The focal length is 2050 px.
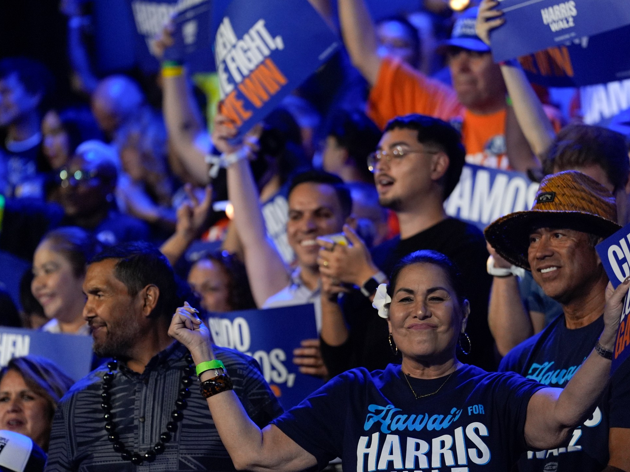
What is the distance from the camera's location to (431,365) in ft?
19.7

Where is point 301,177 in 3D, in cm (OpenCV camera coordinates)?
(-6, -28, 978)

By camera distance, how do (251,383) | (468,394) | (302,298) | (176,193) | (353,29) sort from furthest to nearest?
(176,193) > (353,29) > (302,298) > (251,383) > (468,394)

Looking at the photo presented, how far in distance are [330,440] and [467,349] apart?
92 centimetres

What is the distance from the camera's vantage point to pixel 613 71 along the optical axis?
29.2ft

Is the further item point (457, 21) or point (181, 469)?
point (457, 21)

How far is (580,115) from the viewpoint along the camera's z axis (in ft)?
36.0

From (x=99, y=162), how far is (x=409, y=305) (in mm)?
6599

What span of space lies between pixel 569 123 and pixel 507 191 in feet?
1.99

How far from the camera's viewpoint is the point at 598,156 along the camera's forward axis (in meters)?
7.30

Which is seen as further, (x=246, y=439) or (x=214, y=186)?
(x=214, y=186)

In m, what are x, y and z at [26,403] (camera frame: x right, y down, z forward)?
(-1.17, 0.68, 8.29)

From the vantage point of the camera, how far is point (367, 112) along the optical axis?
40.6 feet

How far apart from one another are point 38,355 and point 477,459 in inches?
161

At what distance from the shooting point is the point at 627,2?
26.4 feet

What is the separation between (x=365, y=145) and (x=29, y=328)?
2.20m

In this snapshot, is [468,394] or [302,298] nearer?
[468,394]

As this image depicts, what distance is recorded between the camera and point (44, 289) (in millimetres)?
10405

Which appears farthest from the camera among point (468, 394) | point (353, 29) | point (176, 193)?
point (176, 193)

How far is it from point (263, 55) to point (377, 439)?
13.6 feet

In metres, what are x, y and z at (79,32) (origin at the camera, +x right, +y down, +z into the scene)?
(-2.10, -1.81, 18.30)

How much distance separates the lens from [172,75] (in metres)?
12.7

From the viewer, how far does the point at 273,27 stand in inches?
379
